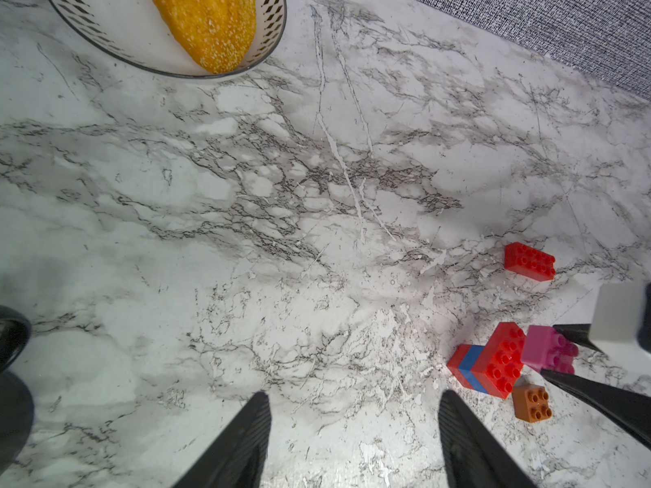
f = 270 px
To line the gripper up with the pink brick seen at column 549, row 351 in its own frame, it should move 14.6 cm right and 6.6 cm down.
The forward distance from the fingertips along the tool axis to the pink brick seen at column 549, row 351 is 8.5 cm.
